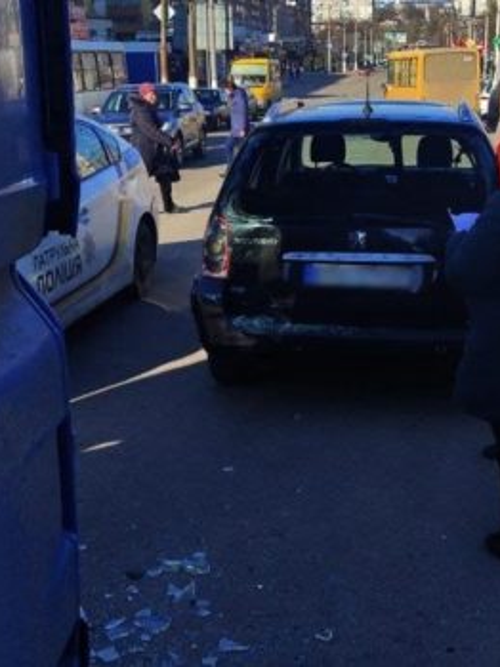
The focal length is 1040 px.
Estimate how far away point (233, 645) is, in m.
3.412
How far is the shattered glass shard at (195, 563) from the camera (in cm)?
397.8
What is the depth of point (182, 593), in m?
3.760
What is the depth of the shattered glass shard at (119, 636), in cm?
350.0
